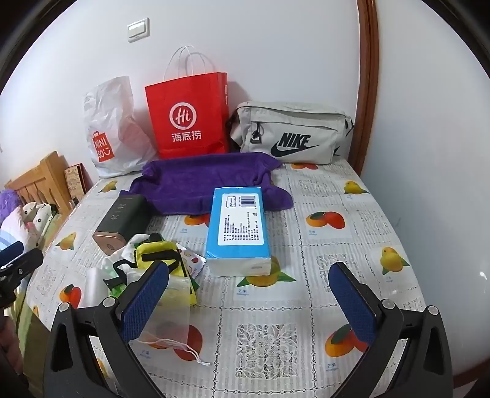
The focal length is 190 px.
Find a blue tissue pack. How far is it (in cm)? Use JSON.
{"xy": [237, 243], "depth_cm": 25.6}
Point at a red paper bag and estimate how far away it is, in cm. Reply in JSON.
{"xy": [187, 108], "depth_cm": 46.4}
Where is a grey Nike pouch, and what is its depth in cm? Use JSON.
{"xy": [291, 132], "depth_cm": 49.3}
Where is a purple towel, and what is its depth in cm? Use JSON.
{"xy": [181, 185], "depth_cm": 46.8}
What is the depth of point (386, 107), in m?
0.433
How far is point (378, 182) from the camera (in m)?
0.562
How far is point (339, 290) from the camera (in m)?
0.088
